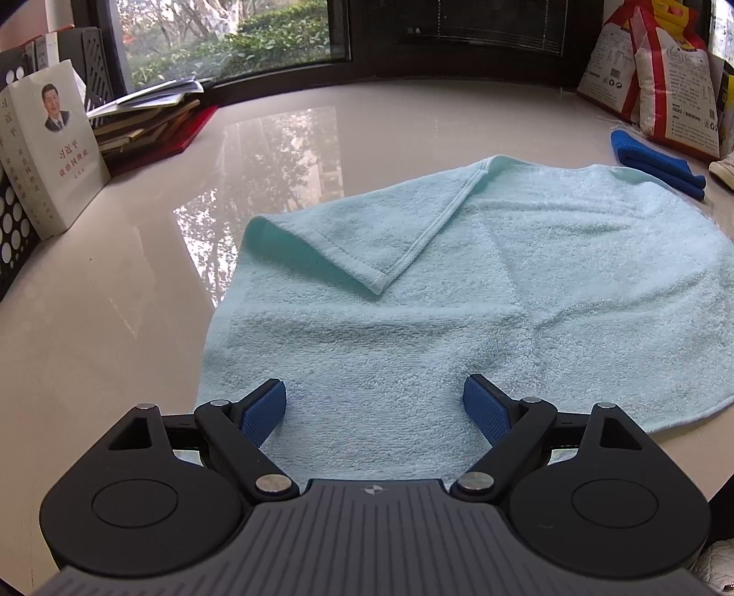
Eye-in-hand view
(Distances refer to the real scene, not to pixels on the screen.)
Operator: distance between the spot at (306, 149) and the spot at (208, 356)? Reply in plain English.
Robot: Around 0.310 m, point to point.
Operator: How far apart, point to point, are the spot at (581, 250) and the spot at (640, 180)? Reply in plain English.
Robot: About 0.202 m apart.
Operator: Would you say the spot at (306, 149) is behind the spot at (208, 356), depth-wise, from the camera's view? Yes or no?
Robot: yes
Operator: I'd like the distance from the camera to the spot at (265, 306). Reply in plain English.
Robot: About 0.198 m from the camera.
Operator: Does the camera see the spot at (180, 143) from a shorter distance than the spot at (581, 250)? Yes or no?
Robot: no
